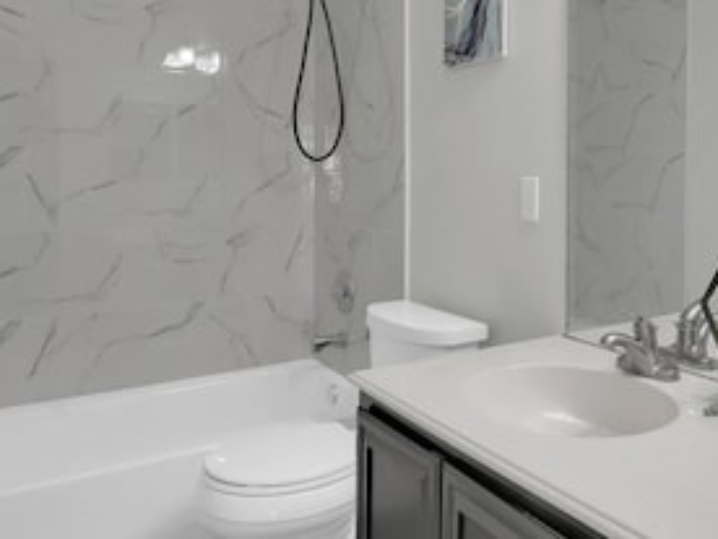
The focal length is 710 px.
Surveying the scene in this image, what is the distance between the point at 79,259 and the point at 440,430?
2.16 meters

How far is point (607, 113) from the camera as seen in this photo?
59.4 inches

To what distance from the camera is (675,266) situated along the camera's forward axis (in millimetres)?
1368

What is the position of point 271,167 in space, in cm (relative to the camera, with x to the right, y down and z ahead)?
(-35, -45, 316)

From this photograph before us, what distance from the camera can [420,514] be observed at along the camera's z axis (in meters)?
1.23

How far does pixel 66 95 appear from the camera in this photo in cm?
285

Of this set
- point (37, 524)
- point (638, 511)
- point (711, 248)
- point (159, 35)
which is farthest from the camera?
point (159, 35)

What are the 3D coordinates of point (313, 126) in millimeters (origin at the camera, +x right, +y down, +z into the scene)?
(-178, -642, 3179)

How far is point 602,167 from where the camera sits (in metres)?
1.54

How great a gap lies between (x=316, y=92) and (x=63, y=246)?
112 cm

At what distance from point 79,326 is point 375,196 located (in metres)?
1.21

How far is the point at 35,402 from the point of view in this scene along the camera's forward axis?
2.96m

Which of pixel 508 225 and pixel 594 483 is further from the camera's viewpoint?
pixel 508 225

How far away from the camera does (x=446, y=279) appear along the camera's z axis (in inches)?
86.8

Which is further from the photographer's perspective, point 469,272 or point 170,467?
point 170,467

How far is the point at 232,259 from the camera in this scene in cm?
315

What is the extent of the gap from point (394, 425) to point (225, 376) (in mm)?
1911

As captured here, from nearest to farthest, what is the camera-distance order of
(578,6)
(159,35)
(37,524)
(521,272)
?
1. (578,6)
2. (521,272)
3. (37,524)
4. (159,35)

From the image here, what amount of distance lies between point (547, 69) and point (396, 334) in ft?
2.90

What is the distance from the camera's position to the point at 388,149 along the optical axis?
2.52m

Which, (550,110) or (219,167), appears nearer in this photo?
(550,110)

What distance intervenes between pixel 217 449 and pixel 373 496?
0.92 metres

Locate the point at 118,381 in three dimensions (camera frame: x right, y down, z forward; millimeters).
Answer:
(-866, 400, 3046)
